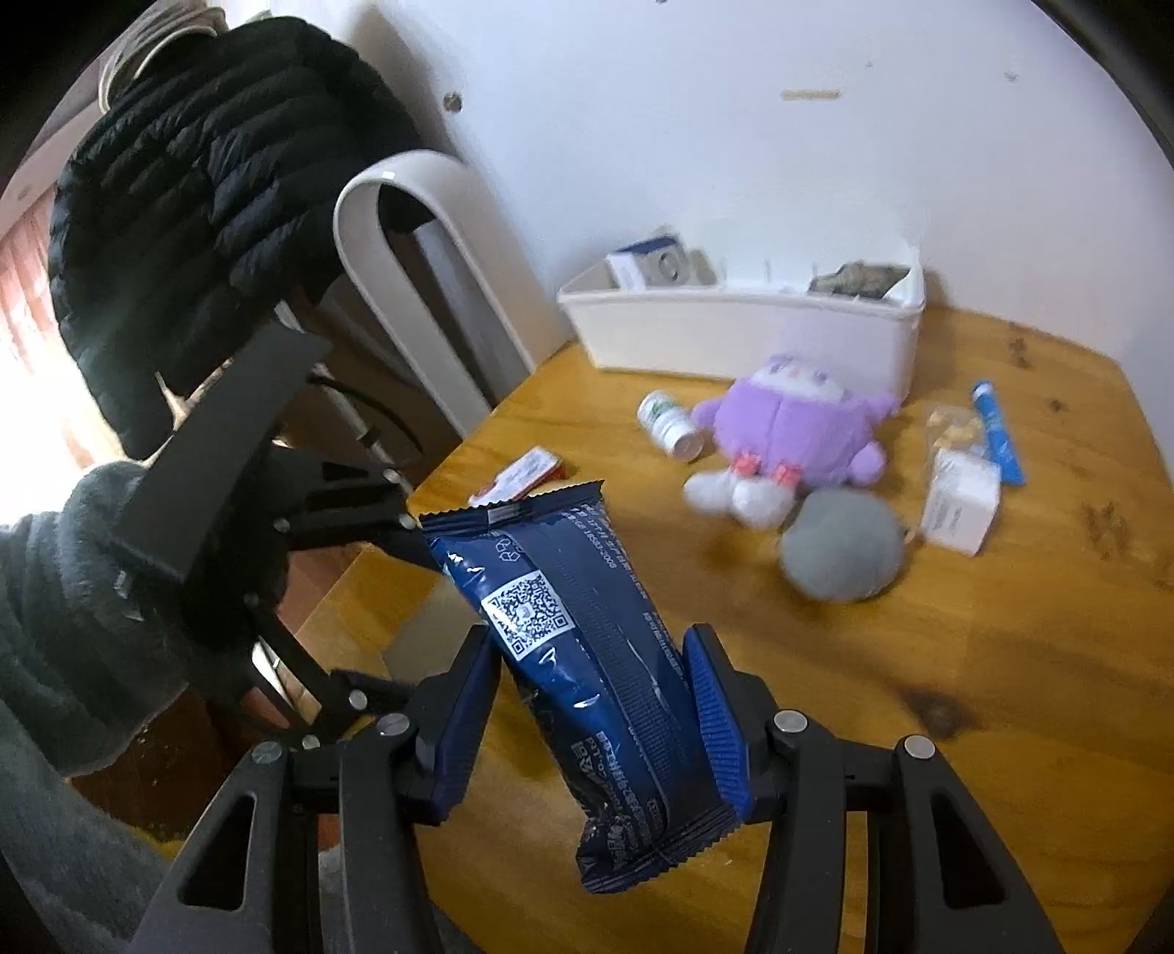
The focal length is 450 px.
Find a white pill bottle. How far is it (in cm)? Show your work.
Position in the image: (670, 424)
Endpoints: (654, 444), (687, 410)
Size in the image = sqrt((687 - 654)**2 + (444 - 410)**2) = 47 px
Physical size ~ 3.3 cm
Distance from the camera = focal length * physical size / size in the image = 450 * 3.3 / 47 = 31.6 cm
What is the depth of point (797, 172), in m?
0.369
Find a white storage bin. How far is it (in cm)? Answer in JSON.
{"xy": [741, 331], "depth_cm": 32.0}
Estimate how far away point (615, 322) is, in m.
0.383
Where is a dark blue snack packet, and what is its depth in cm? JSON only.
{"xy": [580, 661], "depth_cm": 10.0}
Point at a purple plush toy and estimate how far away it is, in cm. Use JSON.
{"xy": [792, 434], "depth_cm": 21.9}
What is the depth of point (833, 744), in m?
0.065
